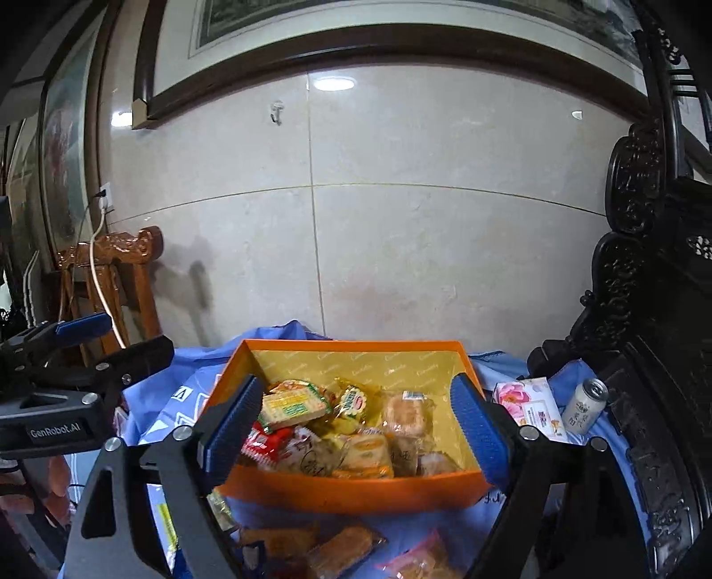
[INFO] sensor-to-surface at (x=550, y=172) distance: 30.7 centimeters
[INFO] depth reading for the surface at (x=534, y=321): 42.4 centimeters
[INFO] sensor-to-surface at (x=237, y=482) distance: 23.0 centimeters
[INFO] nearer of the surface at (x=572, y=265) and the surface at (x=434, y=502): the surface at (x=434, y=502)
